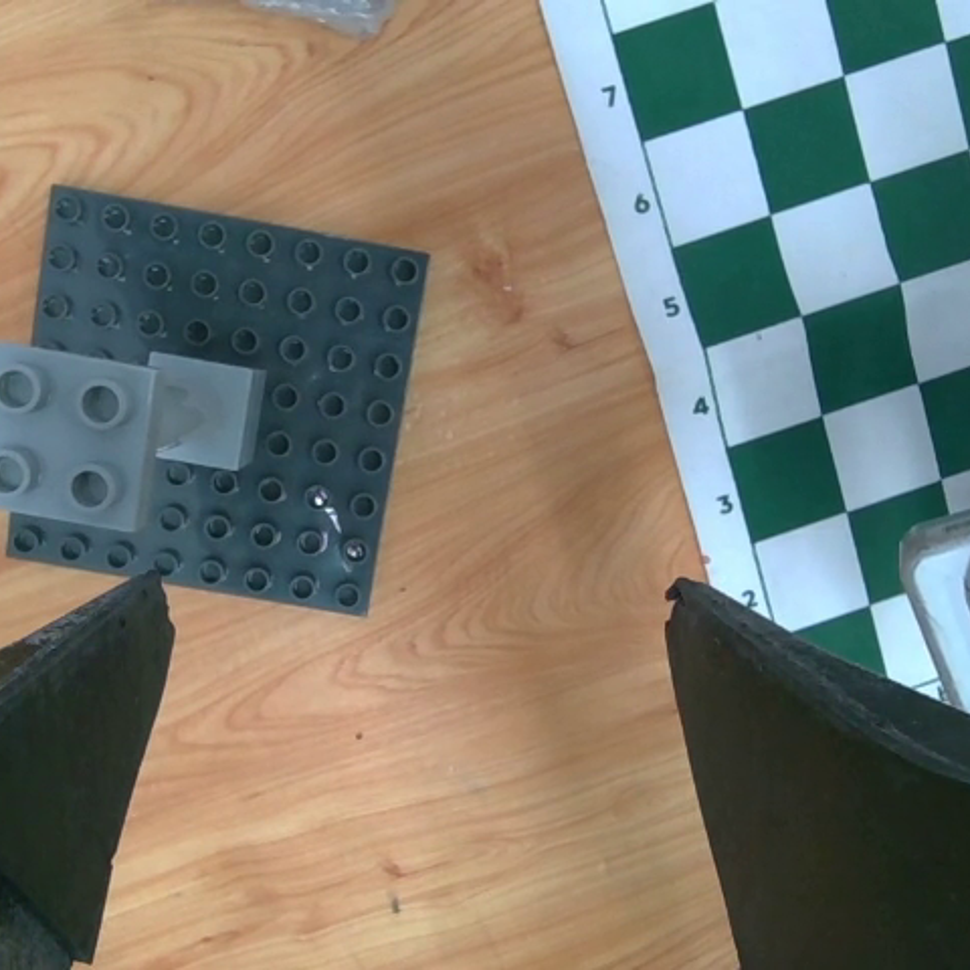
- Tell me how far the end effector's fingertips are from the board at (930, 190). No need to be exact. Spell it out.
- Twenty-seven centimetres
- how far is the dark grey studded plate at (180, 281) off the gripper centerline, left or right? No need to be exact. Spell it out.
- Eight centimetres left
